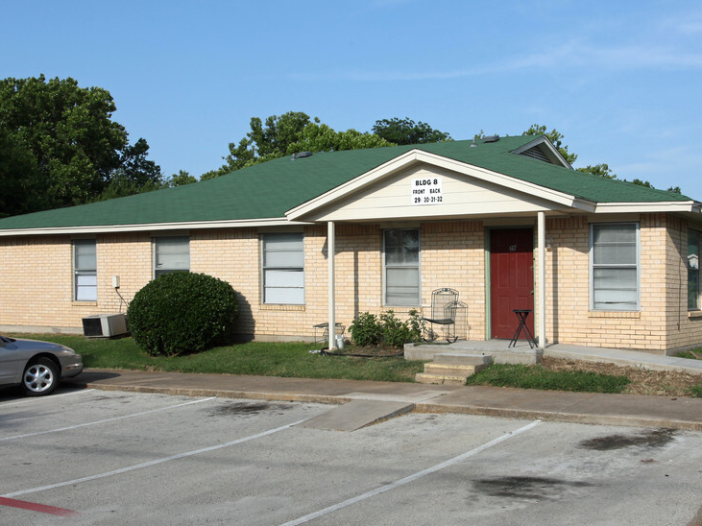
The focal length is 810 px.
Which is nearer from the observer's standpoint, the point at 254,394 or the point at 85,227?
the point at 254,394

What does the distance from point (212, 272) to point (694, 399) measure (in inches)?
467

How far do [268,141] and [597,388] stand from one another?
1964 inches

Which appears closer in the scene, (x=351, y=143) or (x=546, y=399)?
(x=546, y=399)

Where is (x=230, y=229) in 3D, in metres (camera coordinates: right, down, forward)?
(-2.88, -0.79, 19.48)

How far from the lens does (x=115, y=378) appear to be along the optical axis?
1565 cm

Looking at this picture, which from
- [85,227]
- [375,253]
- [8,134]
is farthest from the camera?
[8,134]

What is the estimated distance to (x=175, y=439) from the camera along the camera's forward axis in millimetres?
10147

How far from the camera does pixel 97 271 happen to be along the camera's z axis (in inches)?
849

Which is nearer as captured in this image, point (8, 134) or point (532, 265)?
point (532, 265)

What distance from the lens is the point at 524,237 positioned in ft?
53.5

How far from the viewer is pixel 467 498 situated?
7.01m

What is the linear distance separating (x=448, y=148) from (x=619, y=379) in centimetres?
1003

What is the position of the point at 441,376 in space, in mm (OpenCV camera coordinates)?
(1556, 1960, 13894)

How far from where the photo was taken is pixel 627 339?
49.2 feet

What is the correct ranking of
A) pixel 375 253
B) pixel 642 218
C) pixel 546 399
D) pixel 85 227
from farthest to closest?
pixel 85 227
pixel 375 253
pixel 642 218
pixel 546 399

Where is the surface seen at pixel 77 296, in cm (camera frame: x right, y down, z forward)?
(-740, 90, 2206)

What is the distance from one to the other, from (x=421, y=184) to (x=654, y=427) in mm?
7191

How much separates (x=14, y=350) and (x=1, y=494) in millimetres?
6477

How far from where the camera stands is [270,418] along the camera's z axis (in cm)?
1150

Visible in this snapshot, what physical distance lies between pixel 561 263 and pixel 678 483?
8.63 m

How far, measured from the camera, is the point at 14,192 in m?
35.6

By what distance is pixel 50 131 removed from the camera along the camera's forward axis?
5451 centimetres
